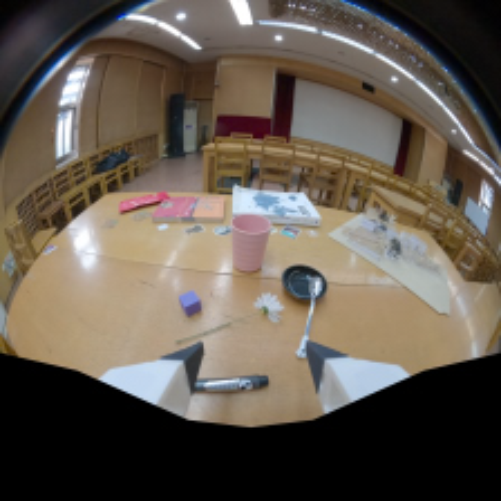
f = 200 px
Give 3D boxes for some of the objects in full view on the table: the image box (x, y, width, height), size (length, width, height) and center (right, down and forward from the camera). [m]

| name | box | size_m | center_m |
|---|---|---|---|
| purple cube | [179, 291, 22, 24] | [0.033, 0.031, 0.027] | [-0.104, 0.094, 0.319] |
| white daisy flower | [255, 293, 29, 29] | [0.052, 0.029, 0.027] | [0.033, 0.099, 0.332] |

